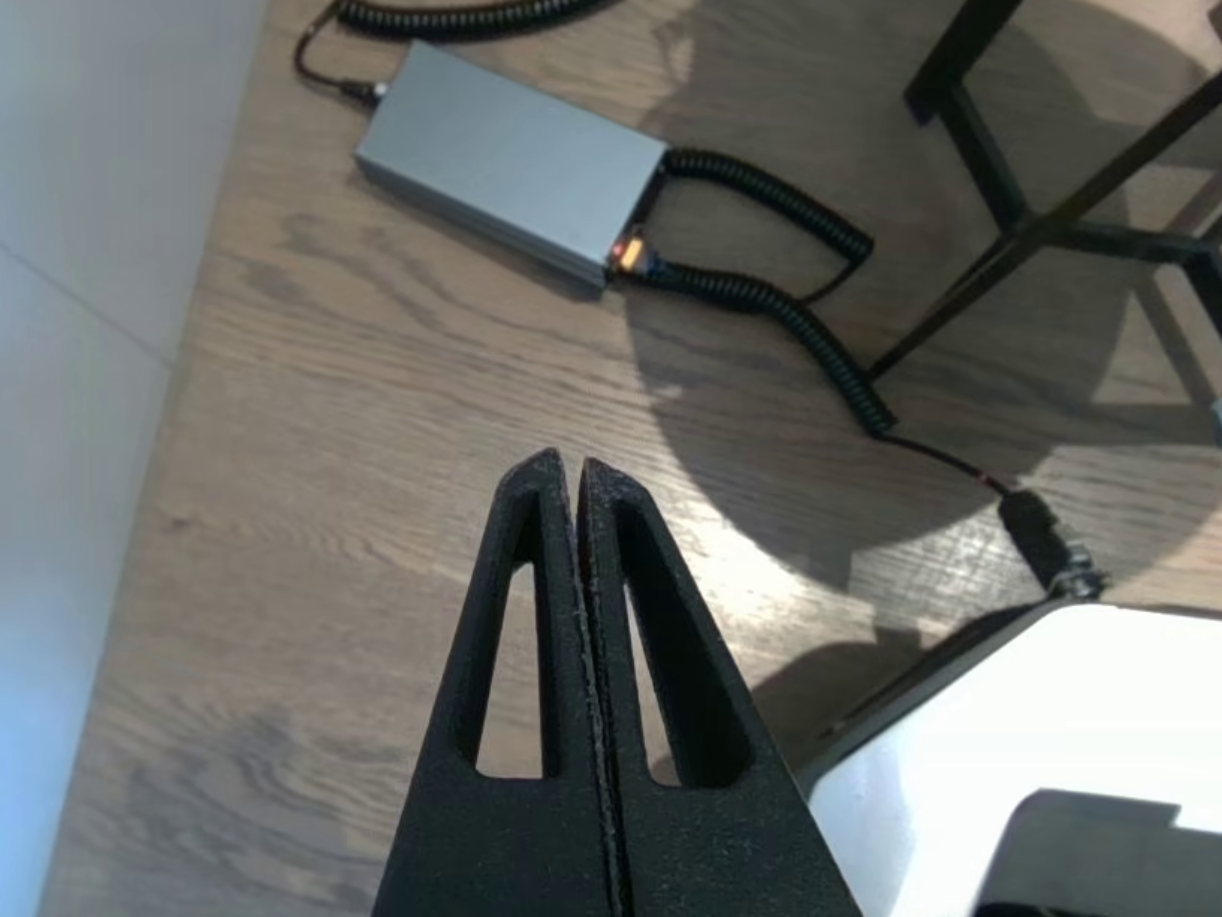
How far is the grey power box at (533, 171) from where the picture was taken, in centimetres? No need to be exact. 77 centimetres
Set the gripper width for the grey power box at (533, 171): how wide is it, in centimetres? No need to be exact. 12 centimetres
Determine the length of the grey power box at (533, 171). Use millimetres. 230 millimetres
